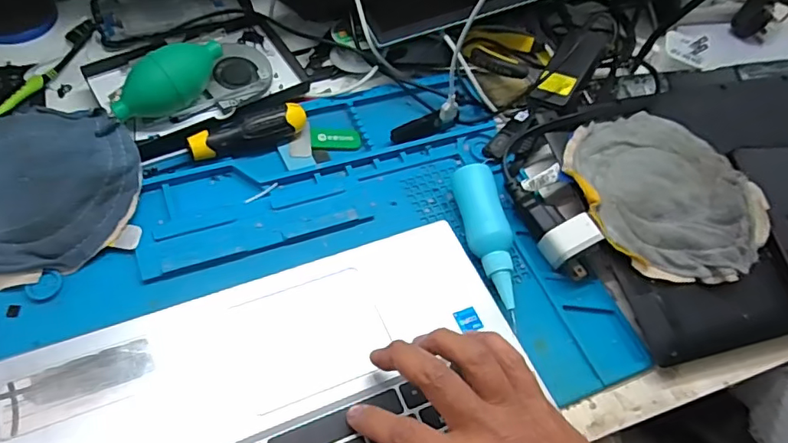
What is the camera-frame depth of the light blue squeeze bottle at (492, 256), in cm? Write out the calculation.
Edge pixels: (458, 168), (515, 331)
Actual size across the view ≈ 14.0 cm
Apparent size = √((515 - 458)² + (331 - 168)²) = 173 px
Focal length ≈ 510 px
Depth = focal length × actual size / apparent size = 510 × 14.0 / 173 = 41.3 cm
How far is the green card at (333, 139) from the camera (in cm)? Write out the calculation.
Edge pixels: (310, 139), (361, 140)
Actual size across the view ≈ 4.7 cm
Apparent size = √((361 - 310)² + (140 - 139)²) = 51 px
Depth = focal length × actual size / apparent size = 510 × 4.7 / 51 = 47.0 cm
